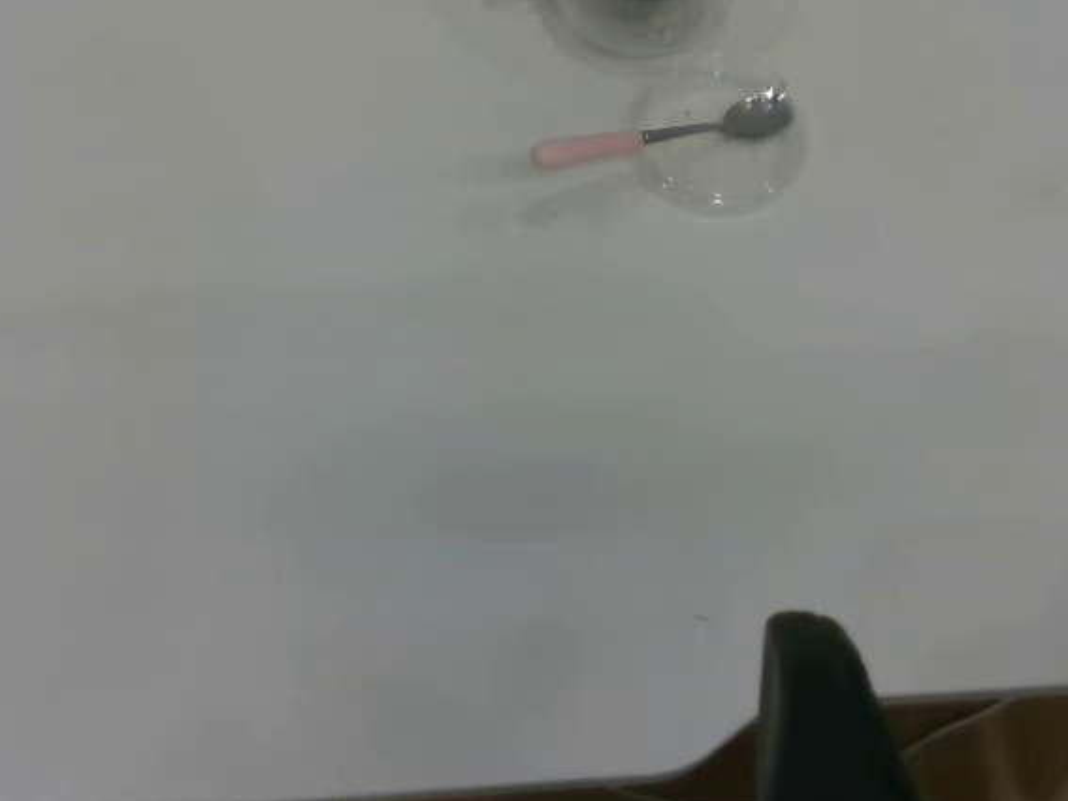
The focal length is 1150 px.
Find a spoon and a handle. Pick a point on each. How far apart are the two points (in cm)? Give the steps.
Spoon: pixel (760, 115), depth ~ 59.1 cm
Handle: pixel (554, 153), depth ~ 58.0 cm
Gap in the image plane ~ 10.7 cm
Depth gap = 59.1 - 58.0 = 1.1 cm
Straight-line distance = sqrt(gap in the image plane**2 + depth gap**2) = sqrt(10.7**2 + 1.1**2) = 10.8 cm
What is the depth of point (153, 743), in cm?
45.3
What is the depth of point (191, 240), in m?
0.550
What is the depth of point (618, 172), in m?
0.578
